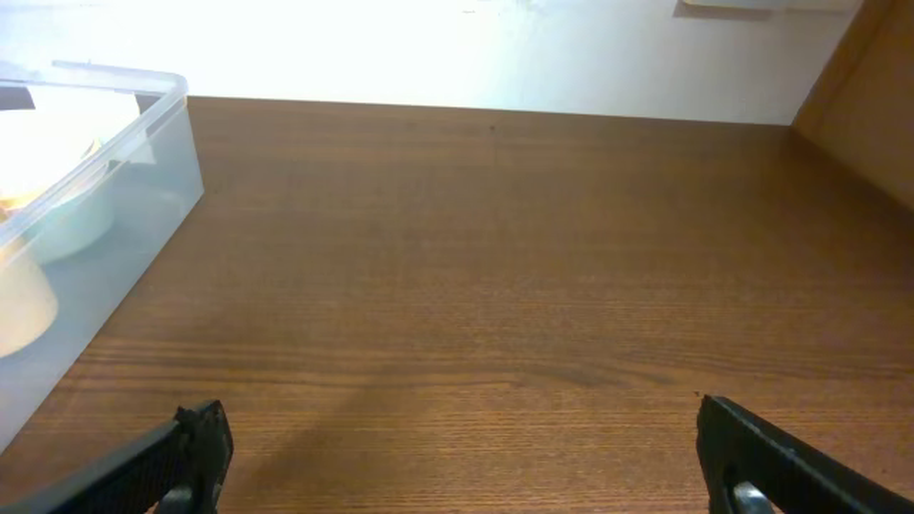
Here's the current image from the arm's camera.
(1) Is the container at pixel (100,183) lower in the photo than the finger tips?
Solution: No.
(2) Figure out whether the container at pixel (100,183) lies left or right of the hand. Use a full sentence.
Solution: The side of the gripper that the container at pixel (100,183) is on is the left.
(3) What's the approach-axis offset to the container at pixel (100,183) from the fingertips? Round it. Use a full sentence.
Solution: The forward distance from the fingertips along the tool axis to the container at pixel (100,183) is 0.19 m.
